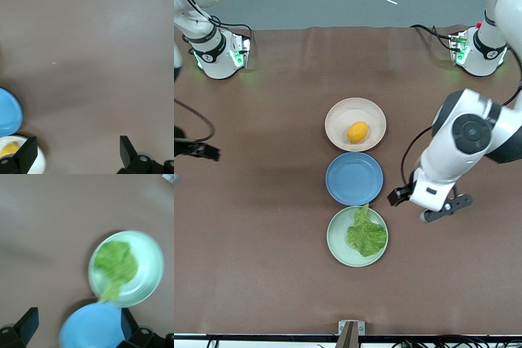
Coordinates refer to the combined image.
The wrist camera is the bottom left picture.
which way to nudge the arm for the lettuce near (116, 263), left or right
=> Right, judging by the image.
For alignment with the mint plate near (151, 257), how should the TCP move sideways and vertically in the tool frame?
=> It needs 17.9 cm to the right and 5.7 cm up.
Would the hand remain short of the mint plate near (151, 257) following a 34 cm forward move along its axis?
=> no
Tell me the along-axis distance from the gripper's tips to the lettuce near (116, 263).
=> About 19.4 cm along the axis.
